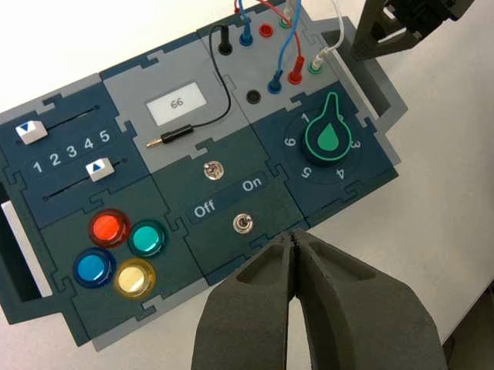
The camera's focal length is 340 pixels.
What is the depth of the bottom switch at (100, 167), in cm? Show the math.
Actual size ≈ 1.9 cm
Opposite edges: (88, 174), (110, 163)
Apparent size = √((110 - 88)² + (174 - 163)²) = 25 px
Distance = focal length · actual size / apparent size = 340 · 1.9 / 25 = 25.8 cm
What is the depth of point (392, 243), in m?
0.378
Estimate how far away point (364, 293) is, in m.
0.081
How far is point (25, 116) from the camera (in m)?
0.284
